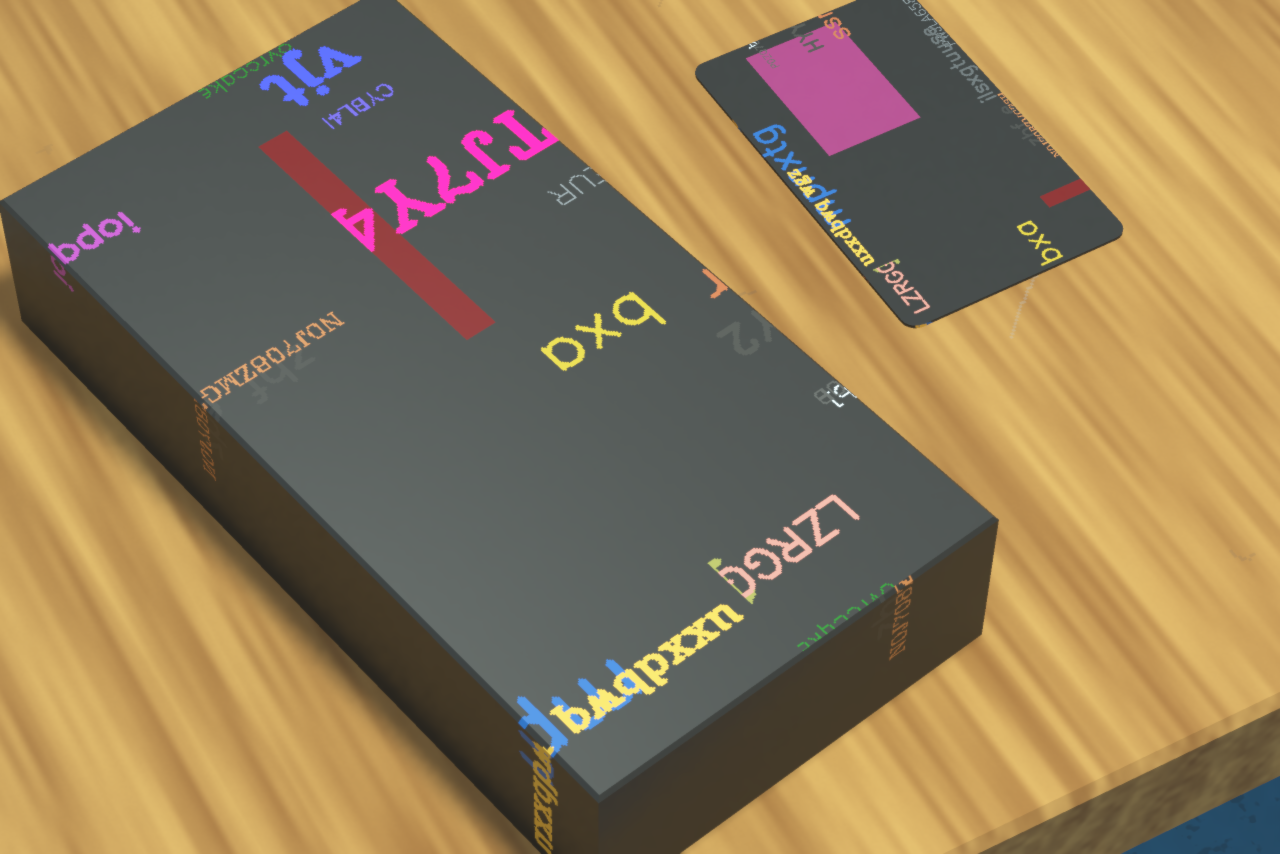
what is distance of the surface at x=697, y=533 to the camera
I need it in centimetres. 59.9
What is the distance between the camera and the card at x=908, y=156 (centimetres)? 70.8
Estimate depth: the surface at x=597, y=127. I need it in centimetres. 71.3
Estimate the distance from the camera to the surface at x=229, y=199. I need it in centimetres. 64.9
